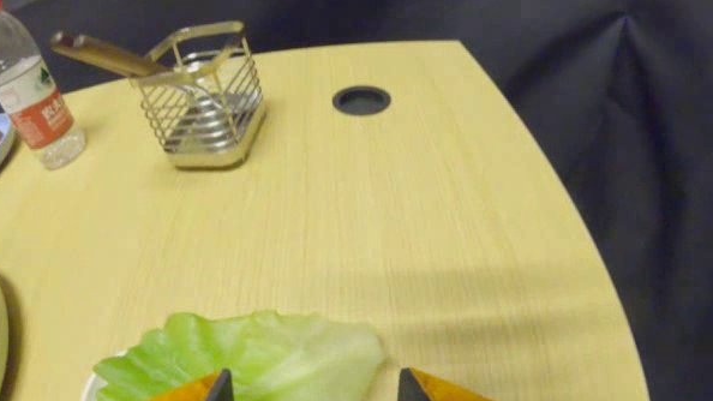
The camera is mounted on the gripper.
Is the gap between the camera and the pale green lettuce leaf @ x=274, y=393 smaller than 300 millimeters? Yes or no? yes
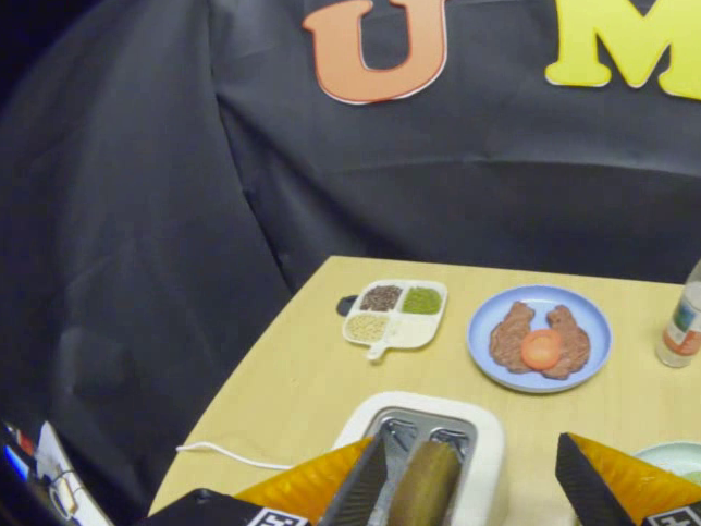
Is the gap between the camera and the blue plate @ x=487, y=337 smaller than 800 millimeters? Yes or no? yes
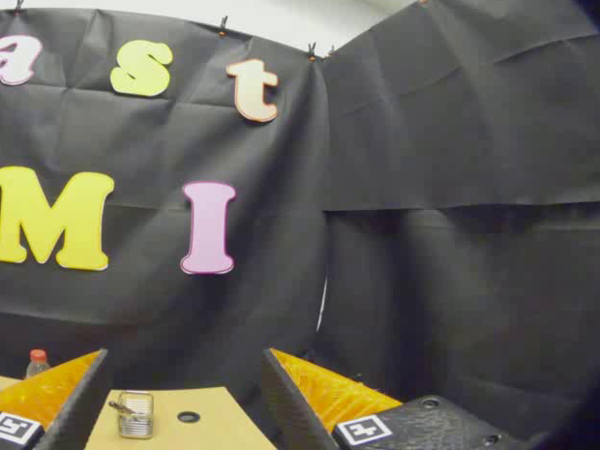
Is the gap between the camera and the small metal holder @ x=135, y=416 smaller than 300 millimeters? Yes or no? no
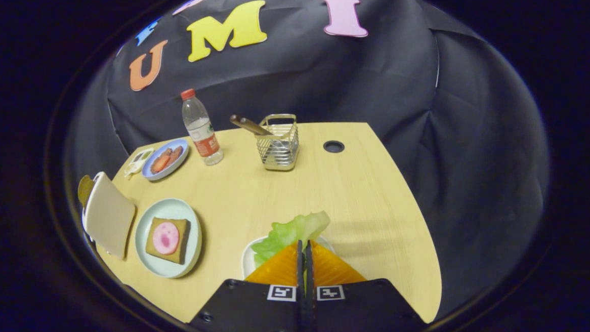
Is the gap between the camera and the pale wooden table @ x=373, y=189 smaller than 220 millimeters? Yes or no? no
